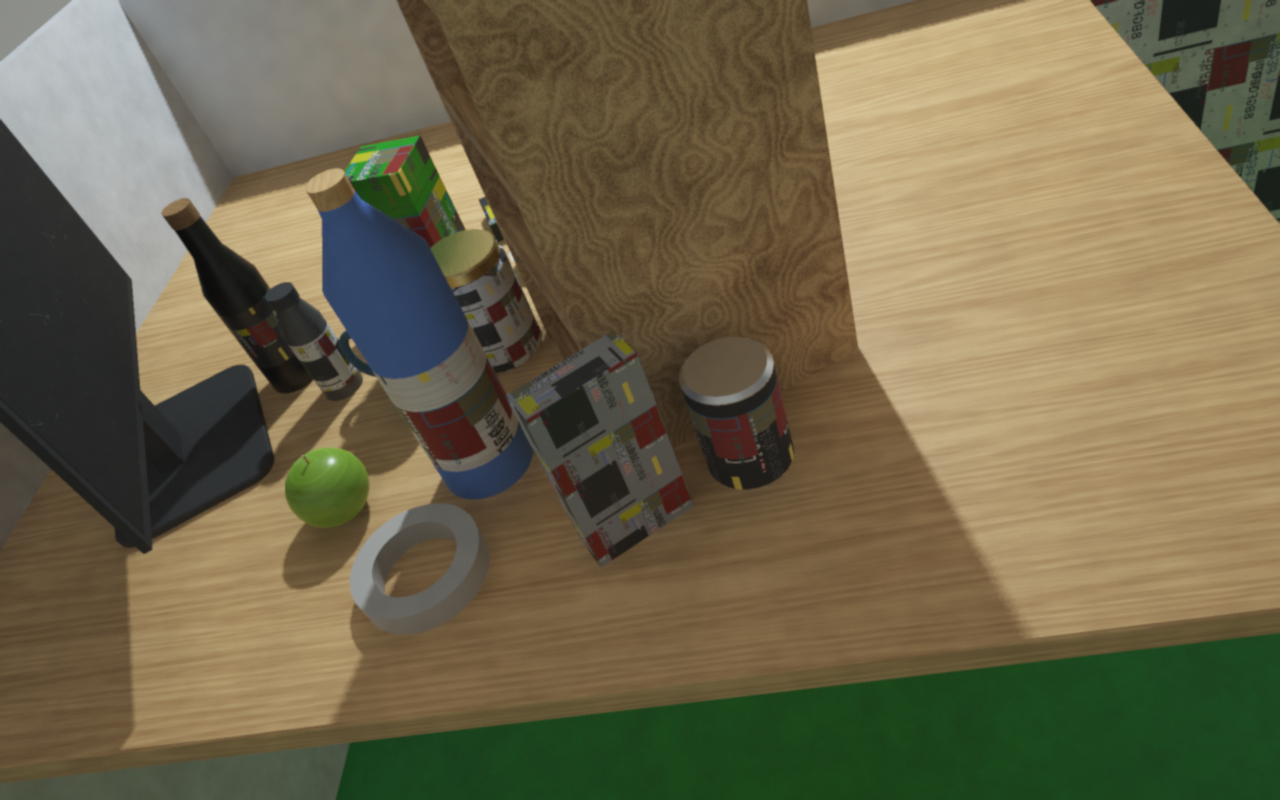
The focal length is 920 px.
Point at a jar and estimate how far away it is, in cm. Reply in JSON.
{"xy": [489, 297], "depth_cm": 88.9}
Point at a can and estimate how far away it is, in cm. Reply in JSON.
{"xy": [738, 412], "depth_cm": 69.1}
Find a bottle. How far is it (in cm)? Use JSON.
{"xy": [417, 341], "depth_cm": 71.2}
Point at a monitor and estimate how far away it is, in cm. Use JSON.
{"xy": [97, 379], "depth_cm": 84.4}
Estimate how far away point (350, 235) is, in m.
0.666
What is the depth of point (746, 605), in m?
0.683
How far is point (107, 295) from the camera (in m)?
1.001
